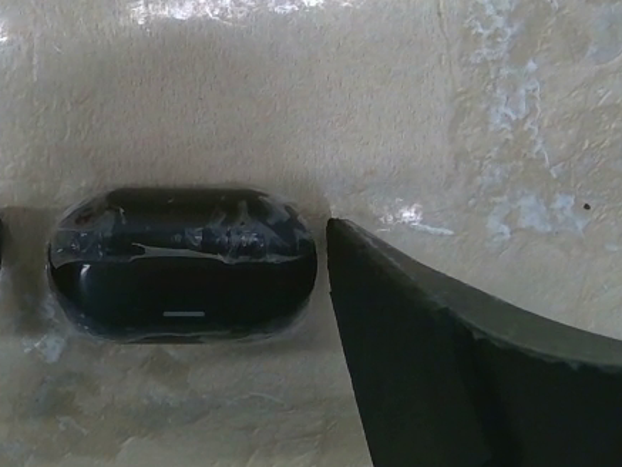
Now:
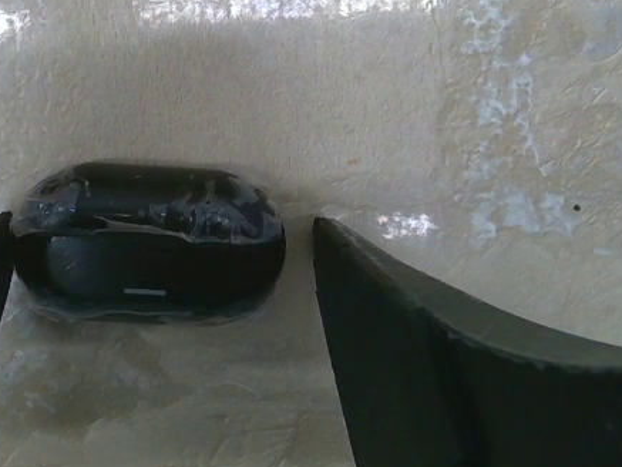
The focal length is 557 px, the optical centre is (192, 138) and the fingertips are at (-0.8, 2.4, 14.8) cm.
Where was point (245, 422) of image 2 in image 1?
[274, 431]
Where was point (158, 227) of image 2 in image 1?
[195, 250]
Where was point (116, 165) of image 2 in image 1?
[142, 190]
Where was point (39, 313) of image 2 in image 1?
[75, 340]
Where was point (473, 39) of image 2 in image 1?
[481, 48]
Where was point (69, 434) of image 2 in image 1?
[101, 454]
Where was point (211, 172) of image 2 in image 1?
[240, 192]
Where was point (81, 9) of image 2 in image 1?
[97, 36]
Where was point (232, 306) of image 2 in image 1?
[269, 323]
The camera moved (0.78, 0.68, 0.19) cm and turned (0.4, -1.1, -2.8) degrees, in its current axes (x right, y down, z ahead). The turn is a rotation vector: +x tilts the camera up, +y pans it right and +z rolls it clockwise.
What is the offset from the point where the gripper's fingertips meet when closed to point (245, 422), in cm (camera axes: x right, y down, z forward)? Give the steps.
Match in image 1: (274, 431)
Lens distortion: small
Without the rotation = (274, 431) rotated by (-0.4, 1.1, 2.8) degrees = (271, 441)
Parallax in x = 271 - 245 = 26 px
Pixels from centre = 271 - 192 = 79 px
Depth = (focal length · move right - pixels from centre · move ahead) / parallax = (557 · 0.78 - 79 · 0.19) / 26 = (434.46 - 15.01) / 26 = 419.45 / 26 = 16.1 cm
Right of the camera = (x - centre x) · depth / focal length = (245 - 192) · 16.1 / 557 = 1.5 cm
Down from the camera = (y - centre y) · depth / focal length = (422 - 138) · 16.1 / 557 = 8.2 cm
Offset = (right, down, depth) - fingertips = (1.5, 8.2, 16.1) - (-0.8, 2.4, 14.8) = (2.3, 5.8, 1.3) cm
Between the fingers? no
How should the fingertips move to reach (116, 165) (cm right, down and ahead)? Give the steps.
Match in image 1: (142, 190)
Lens distortion: small
Without the rotation = (142, 190) rotated by (-0.4, 1.1, 2.8) degrees = (150, 192)
Parallax in x = 150 - 116 = 34 px
Pixels from centre = 150 - 192 = -42 px
Depth = (focal length · move right - pixels from centre · move ahead) / parallax = (557 · 0.78 - (-42) · 0.19) / 34 = (434.46 - (-7.98)) / 34 = 442.44 / 34 = 13.0 cm
Right of the camera = (x - centre x) · depth / focal length = (116 - 192) · 13.0 / 557 = -1.8 cm
Down from the camera = (y - centre y) · depth / focal length = (165 - 138) · 13.0 / 557 = 0.6 cm
Offset = (right, down, depth) - fingertips = (-1.8, 0.6, 13.0) - (-0.8, 2.4, 14.8) = (-1.0, -1.8, -1.8) cm
Between the fingers? no
